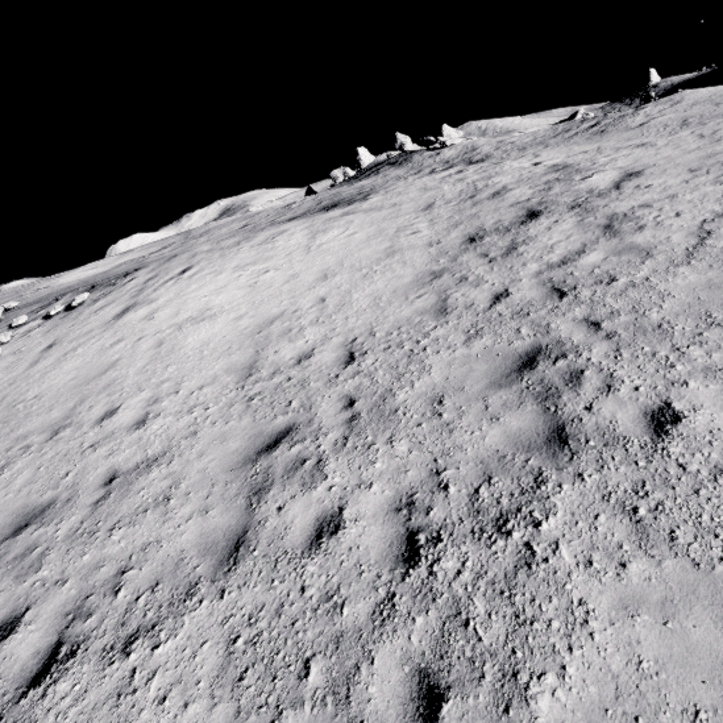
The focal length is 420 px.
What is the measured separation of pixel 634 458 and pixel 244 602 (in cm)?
447

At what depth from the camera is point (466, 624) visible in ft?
12.0

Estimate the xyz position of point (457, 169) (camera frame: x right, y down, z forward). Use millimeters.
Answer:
(5866, -11811, 26821)

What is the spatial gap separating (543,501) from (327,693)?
2.79 m

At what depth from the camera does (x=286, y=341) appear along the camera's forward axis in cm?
912

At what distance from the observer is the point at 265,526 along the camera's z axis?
5.14 metres

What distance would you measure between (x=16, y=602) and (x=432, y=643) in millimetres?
5302

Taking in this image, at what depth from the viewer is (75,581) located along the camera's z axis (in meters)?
5.12

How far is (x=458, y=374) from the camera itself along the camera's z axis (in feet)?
22.2

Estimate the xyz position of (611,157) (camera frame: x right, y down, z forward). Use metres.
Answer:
(9.92, -8.09, 17.59)

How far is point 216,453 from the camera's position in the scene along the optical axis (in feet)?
21.6

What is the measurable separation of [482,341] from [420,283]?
3.10 metres

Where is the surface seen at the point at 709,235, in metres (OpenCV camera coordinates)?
(6.75, -2.44, 8.61)

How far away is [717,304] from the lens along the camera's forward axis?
21.7 feet

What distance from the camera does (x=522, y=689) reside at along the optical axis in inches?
125

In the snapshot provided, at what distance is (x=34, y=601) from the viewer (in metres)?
5.03

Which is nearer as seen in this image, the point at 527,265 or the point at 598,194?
the point at 527,265

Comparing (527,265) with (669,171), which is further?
(669,171)

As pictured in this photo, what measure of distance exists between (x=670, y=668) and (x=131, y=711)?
15.0ft

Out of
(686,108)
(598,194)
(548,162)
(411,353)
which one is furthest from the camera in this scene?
(686,108)

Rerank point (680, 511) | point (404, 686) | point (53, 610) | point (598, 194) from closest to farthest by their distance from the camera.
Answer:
point (404, 686) → point (680, 511) → point (53, 610) → point (598, 194)

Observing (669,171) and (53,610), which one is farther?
(669,171)

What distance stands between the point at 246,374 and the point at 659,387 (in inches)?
265
